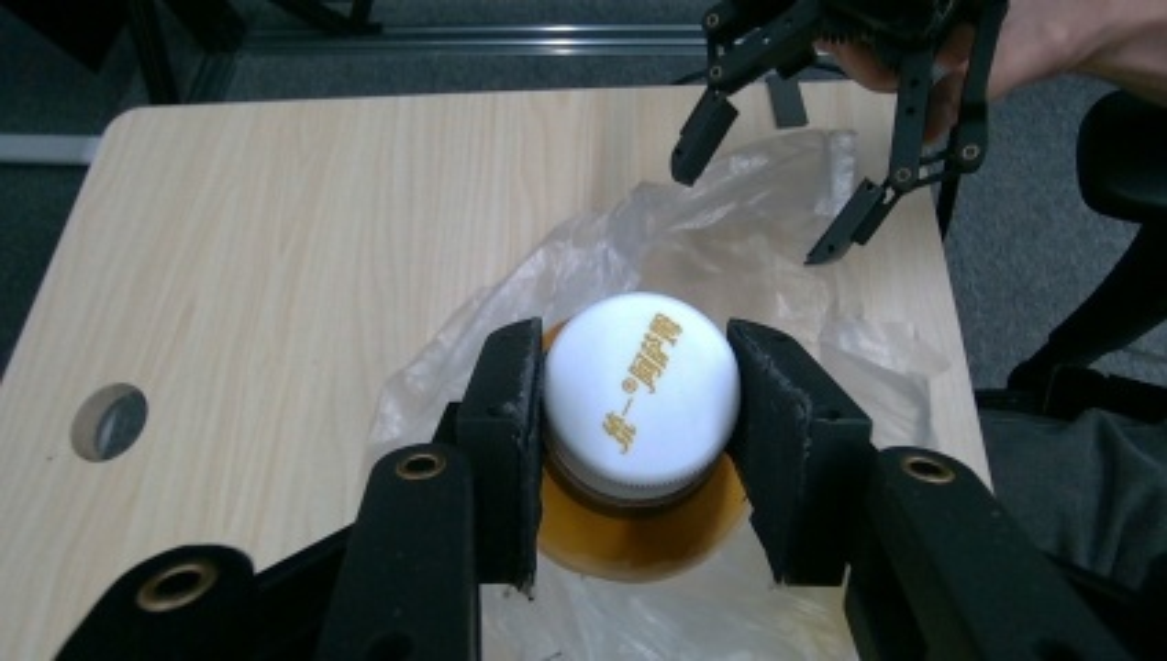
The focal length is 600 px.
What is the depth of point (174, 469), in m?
0.353
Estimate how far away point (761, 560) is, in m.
0.304
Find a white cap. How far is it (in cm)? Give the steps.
Pixel: (642, 386)
Edge pixels: (642, 293), (642, 499)
Size in pixels = 499 - 293 = 206 px
Real size: about 3.2 cm
Depth = focal length * real size / size in pixels = 600 * 3.2 / 206 = 9.3 cm
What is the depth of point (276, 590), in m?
0.062
